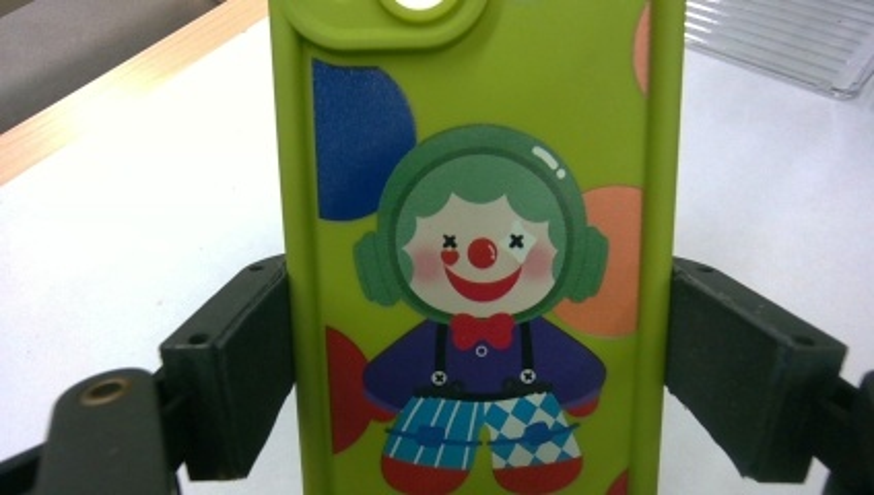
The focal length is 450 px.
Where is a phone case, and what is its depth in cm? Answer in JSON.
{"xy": [477, 114], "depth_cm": 7.4}
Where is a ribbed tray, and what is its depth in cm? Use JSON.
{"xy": [802, 40], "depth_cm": 26.8}
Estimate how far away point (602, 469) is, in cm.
8.9
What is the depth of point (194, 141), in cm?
28.4
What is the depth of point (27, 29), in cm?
164.7
